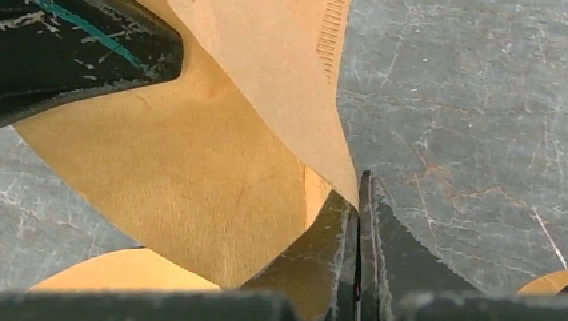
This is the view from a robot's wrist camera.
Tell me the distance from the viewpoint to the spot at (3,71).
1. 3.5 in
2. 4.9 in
2
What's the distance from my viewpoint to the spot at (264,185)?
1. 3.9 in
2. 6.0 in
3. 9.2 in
2
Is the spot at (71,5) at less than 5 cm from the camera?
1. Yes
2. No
2
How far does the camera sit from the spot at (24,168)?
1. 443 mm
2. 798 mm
1
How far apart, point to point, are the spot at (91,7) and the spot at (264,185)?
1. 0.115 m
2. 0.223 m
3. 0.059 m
3
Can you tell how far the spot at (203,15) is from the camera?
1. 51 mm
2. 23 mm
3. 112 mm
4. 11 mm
3
